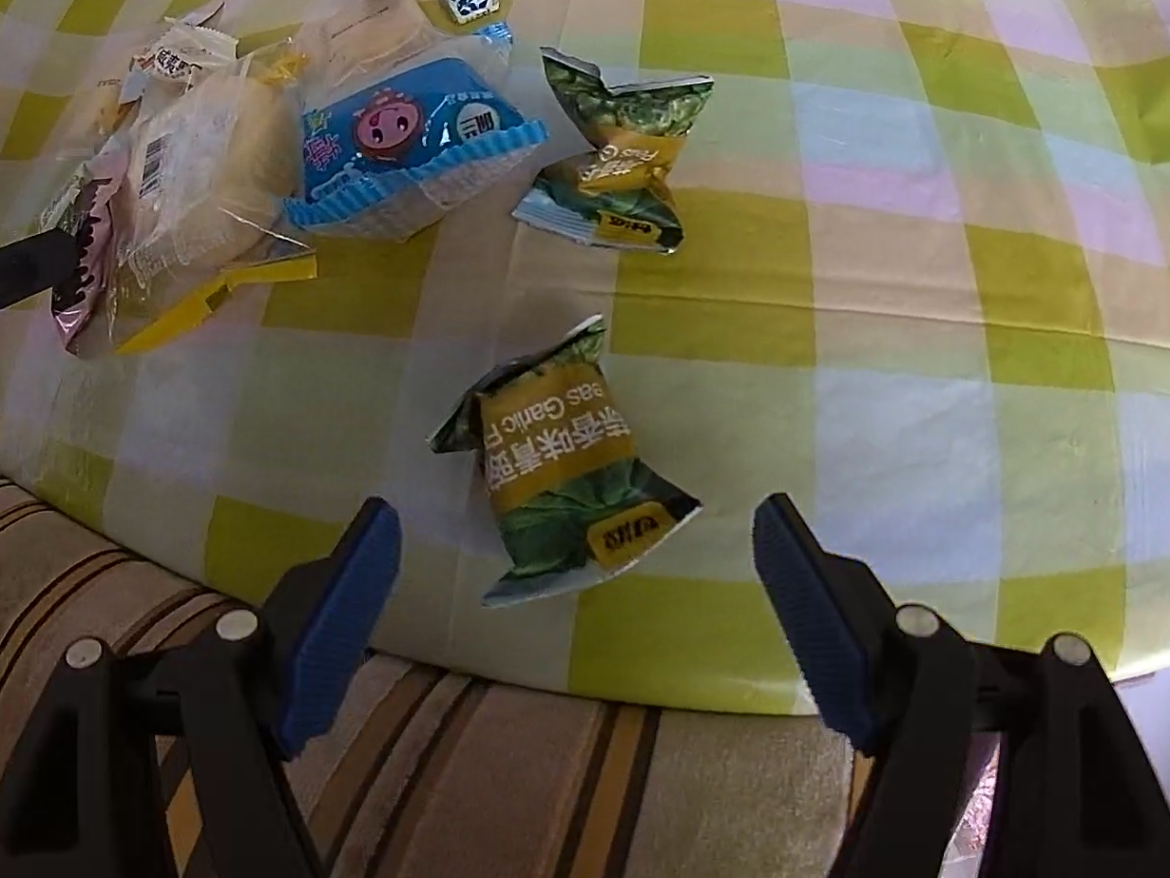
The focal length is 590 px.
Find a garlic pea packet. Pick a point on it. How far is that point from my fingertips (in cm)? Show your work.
Where the fingertips would meet: at (583, 518), depth ≈ 12.9 cm
Garlic pea packet: at (567, 468), depth ≈ 12.7 cm
Forward = object depth - fingertip depth = 12.7 - 12.9 = -0.2 cm
Right of the fingertips ≈ -0.3 cm
Down from the fingertips ≈ -1.2 cm
Distance = √(forward² + right² + down²) = √((-0.2)² + (-0.3)² + (-1.2)²) = 1.3 cm
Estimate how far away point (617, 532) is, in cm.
12.3
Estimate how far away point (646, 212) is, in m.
0.154
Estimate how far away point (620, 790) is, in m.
0.102
